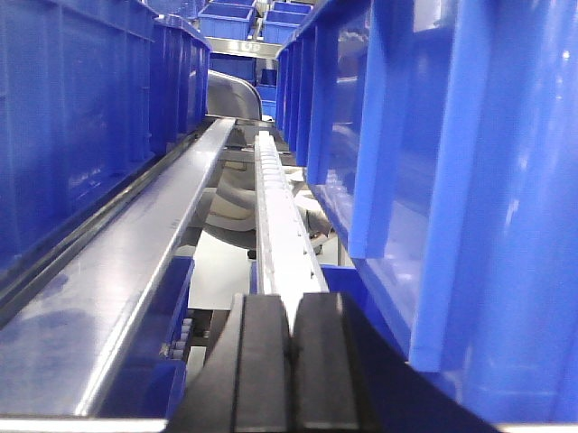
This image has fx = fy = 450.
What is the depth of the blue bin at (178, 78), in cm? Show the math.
Actual size ≈ 17.9 cm
Opposite edges: (173, 144), (183, 19)
Size in the image = √((183 − 173)² + (144 − 19)²) = 125 px
Distance = focal length × actual size ÷ size in the image = 450 × 17.9 ÷ 125 = 64.4 cm
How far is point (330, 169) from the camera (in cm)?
39.2
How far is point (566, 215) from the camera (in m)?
0.140
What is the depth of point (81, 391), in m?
0.164
